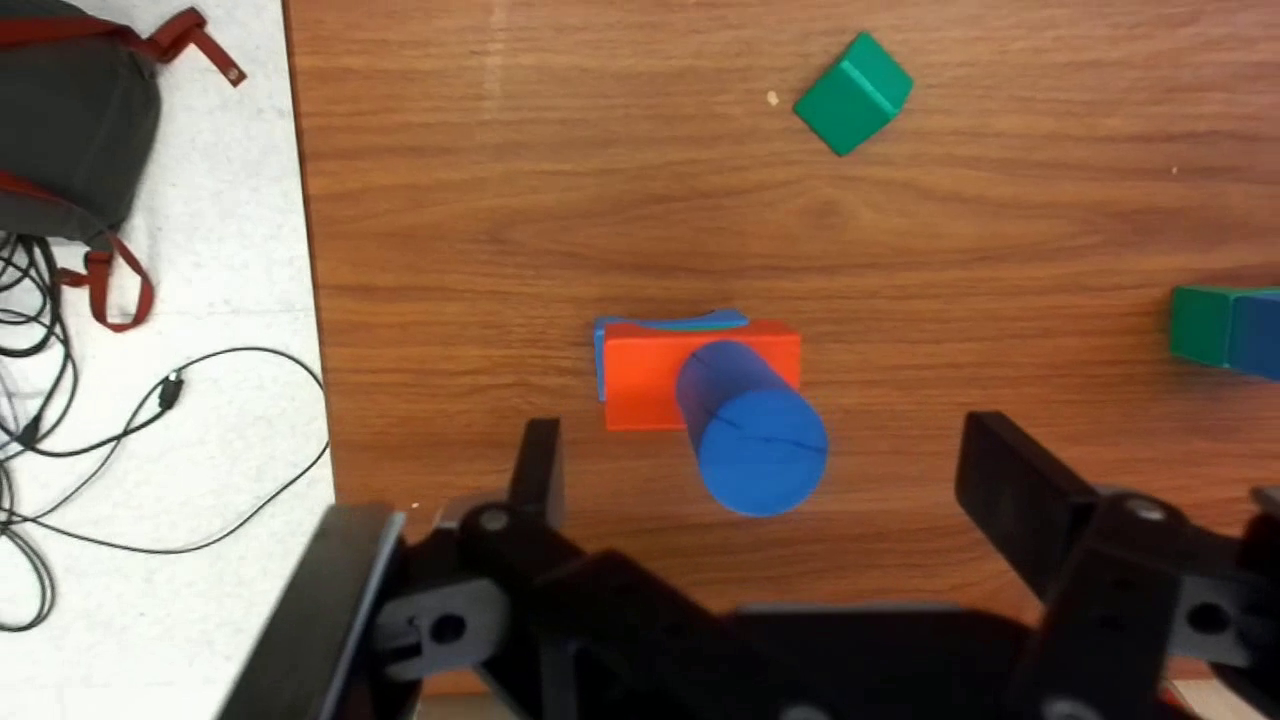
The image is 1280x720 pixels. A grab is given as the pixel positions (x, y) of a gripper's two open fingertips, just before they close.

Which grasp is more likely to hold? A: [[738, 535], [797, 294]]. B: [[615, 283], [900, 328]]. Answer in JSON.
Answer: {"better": "A", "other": "slips"}

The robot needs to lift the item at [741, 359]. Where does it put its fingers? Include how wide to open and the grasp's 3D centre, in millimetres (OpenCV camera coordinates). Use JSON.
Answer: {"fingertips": [[707, 321], [707, 506]], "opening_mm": 55, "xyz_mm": [18, 16, 205]}

